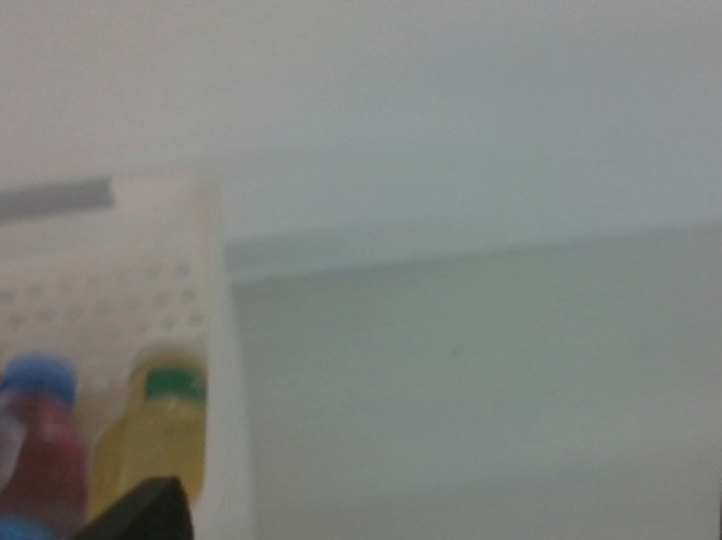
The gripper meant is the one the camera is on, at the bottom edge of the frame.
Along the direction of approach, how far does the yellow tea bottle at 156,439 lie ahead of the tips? roughly 25.6 cm
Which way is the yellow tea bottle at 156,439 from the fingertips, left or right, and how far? 13.5 cm to the left
